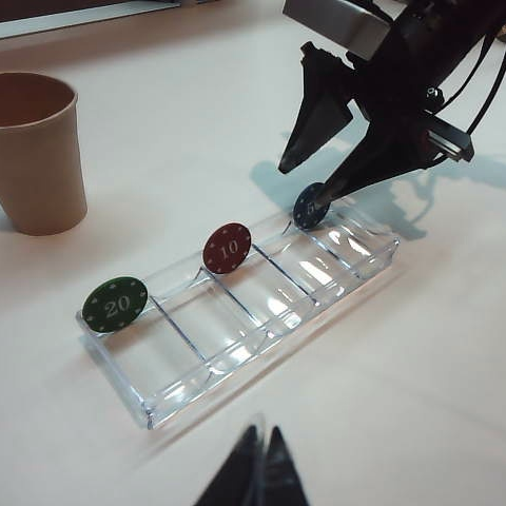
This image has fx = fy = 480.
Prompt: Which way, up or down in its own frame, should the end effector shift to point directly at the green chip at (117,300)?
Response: Down.

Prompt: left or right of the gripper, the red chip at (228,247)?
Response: Left.

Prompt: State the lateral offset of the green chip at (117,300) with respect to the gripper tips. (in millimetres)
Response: Left 101mm.

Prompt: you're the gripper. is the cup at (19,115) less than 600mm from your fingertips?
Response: Yes.

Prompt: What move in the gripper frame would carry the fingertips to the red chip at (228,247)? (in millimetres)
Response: Left 46mm, down 70mm, forward 213mm.

